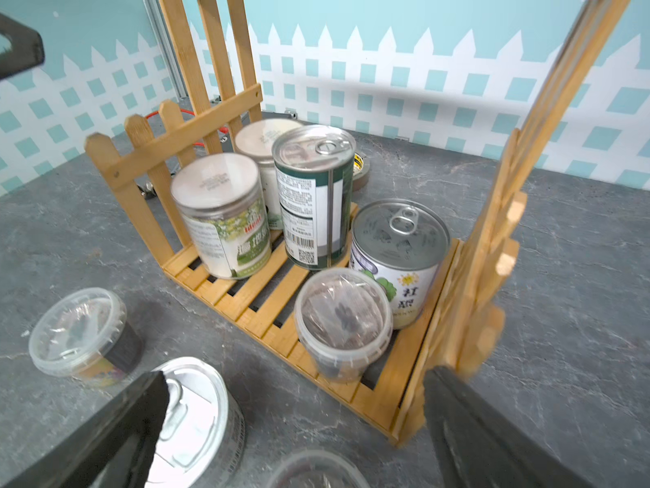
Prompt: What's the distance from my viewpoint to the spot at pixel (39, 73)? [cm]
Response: 46.6 cm.

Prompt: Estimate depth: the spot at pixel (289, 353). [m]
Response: 0.246 m.

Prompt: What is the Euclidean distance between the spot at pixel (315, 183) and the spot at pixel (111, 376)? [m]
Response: 0.246 m.

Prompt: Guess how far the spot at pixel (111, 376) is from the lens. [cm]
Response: 23.0 cm.

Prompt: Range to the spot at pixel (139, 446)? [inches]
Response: 3.1 in.

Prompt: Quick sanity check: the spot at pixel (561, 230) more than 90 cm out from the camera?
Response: No.

